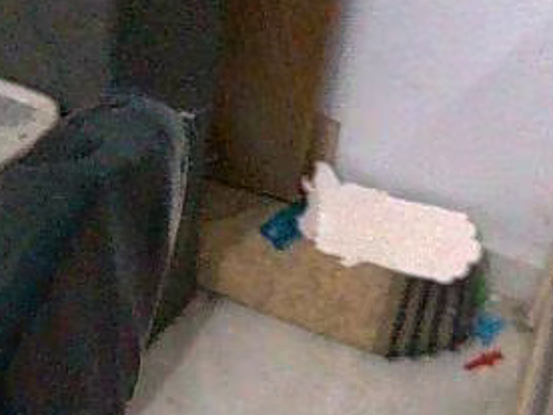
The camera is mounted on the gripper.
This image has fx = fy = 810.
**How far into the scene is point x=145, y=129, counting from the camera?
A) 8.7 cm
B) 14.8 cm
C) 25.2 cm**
A

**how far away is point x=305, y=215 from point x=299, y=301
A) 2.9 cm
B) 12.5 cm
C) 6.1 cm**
B

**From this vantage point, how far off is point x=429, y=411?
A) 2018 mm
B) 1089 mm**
B

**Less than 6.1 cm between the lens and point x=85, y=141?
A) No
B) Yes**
A

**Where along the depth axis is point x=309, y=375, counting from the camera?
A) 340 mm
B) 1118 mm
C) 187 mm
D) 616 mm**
B

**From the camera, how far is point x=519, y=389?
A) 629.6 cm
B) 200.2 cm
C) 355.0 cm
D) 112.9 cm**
D

